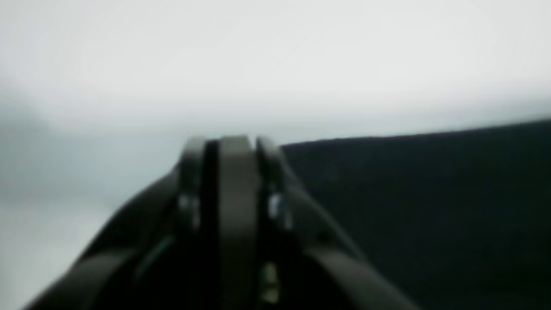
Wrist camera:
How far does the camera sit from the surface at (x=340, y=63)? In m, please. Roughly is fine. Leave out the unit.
0.22
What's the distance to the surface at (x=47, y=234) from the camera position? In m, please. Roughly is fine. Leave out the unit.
0.20
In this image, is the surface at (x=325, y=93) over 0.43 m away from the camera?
Nope.
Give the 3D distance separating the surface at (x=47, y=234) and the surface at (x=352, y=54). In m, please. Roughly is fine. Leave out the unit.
0.16
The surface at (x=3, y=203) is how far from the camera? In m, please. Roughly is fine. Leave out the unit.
0.20
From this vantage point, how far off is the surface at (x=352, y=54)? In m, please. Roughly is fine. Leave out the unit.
0.23
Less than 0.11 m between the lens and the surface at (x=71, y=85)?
Nope.
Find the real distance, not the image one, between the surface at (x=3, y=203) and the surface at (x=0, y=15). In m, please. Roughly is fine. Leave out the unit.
0.09
